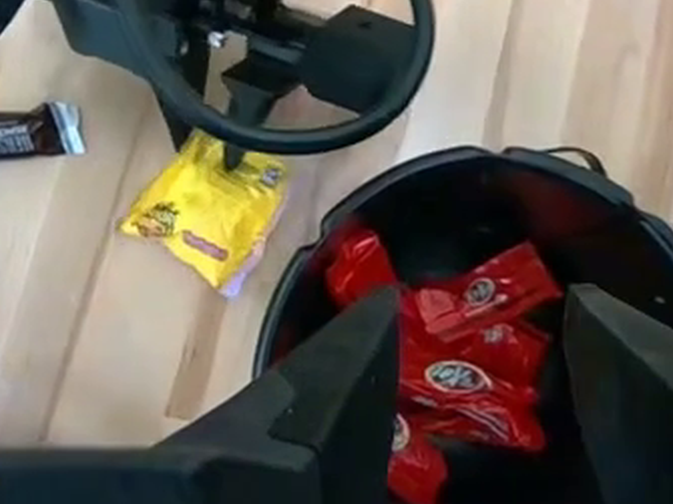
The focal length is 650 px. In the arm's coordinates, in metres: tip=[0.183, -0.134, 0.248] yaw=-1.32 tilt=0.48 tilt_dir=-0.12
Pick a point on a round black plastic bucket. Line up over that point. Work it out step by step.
Round black plastic bucket: at (641, 233)
Spot straight below the gripper: (359, 278)
Offset right in the image ~ 0.101 m
Offset up in the image ~ 0.020 m
Image right, in the arm's axes = (cos(yaw), sin(yaw)) = (cos(-1.32), sin(-1.32)) = (0.248, -0.969)
Image up, in the arm's axes = (-sin(yaw), cos(yaw)) = (0.969, 0.248)
Move = offset right * image right + offset up * image up = 0.101 * (0.248, -0.969) + 0.020 * (0.969, 0.248) = (0.044, -0.093) m
Target = tip + move = (0.183, -0.134) + (0.044, -0.093) = (0.227, -0.227) m
Length of the move = sqrt(0.044**2 + (-0.093)**2) = 0.103 m
Already lined up (within 0.02 m)? 0.103 >= 0.02, so no
